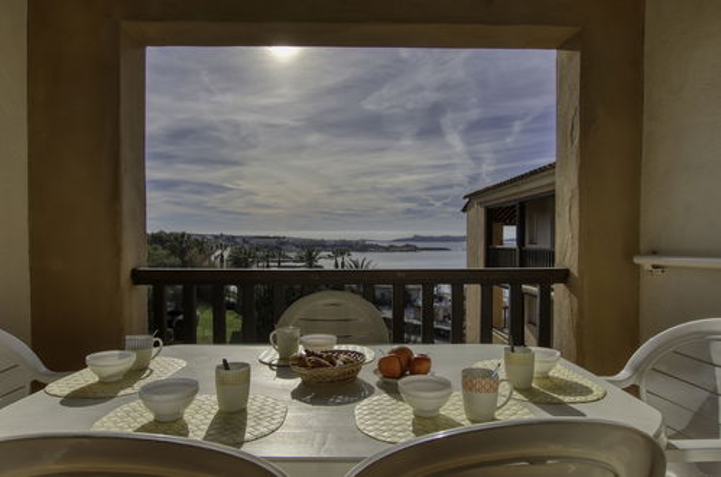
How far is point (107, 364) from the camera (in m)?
1.326
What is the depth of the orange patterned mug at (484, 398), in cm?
102.4
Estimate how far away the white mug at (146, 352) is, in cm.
146.3
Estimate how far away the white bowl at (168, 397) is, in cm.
100.9
